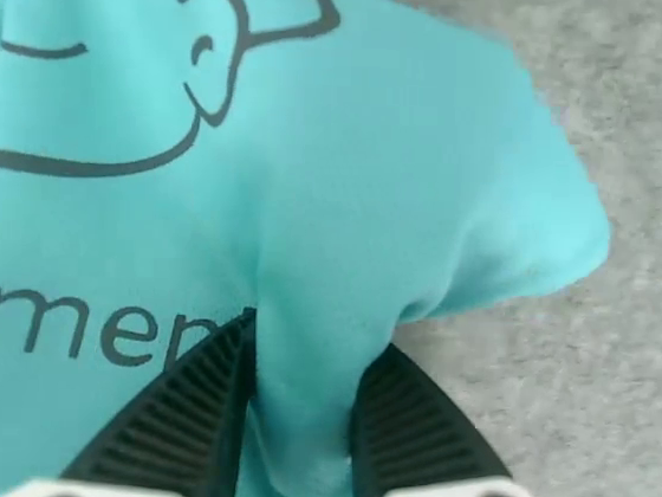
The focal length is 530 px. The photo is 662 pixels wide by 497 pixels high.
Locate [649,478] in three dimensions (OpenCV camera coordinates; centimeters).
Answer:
(13.1, 9.5, 22.0)

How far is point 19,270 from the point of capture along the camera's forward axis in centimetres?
12.1

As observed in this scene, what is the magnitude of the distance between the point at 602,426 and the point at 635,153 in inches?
4.13

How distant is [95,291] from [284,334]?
0.155ft

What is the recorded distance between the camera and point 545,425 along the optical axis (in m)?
0.196

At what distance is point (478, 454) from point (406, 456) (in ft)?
0.038

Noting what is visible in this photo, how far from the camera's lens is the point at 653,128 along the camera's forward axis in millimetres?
199

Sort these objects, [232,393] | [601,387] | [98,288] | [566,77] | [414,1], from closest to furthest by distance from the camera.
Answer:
[232,393] < [98,288] < [414,1] < [566,77] < [601,387]

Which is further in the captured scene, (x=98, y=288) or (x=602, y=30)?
(x=602, y=30)

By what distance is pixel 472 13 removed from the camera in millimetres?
166

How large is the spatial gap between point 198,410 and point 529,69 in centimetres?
14.8

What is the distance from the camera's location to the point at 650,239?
0.673 feet

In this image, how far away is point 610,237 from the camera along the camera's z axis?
7.81 inches

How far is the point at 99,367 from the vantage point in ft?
0.424

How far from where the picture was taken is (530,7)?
0.174m

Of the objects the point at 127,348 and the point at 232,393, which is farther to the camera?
the point at 127,348

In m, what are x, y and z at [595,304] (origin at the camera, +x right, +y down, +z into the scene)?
(0.099, 0.021, 0.199)

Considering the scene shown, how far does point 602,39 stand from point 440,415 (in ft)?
0.512

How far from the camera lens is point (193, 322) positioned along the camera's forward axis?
0.133 meters

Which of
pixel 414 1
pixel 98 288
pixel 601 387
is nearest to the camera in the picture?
pixel 98 288

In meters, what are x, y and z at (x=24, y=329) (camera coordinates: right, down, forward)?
(-0.070, 0.019, 0.123)

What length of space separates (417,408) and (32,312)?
0.089m

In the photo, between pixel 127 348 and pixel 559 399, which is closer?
pixel 127 348
